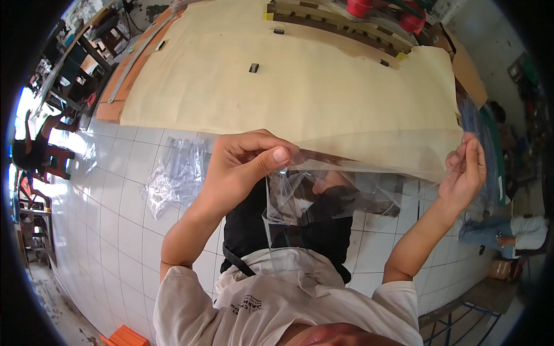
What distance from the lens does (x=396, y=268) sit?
0.312 metres

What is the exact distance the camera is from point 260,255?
444 mm

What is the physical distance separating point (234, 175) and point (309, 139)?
14.9 cm

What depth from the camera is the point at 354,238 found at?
112.5 cm

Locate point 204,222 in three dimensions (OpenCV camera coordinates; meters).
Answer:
(-0.101, 0.056, 0.205)

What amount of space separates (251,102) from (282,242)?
1.179 feet

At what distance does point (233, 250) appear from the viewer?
47.6cm

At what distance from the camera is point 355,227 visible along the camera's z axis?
112.5 cm

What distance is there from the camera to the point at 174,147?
1.072m

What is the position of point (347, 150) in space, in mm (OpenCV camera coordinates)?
(103, -45, 278)

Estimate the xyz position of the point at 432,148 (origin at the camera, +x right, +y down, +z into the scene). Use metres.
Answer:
(0.335, -0.066, 0.300)

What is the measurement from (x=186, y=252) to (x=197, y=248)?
0.022 m

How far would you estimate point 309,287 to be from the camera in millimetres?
357

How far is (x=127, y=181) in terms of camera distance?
1.074 metres

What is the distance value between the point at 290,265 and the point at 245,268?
11.6cm

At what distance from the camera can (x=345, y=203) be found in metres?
0.430

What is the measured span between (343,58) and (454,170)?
0.309m
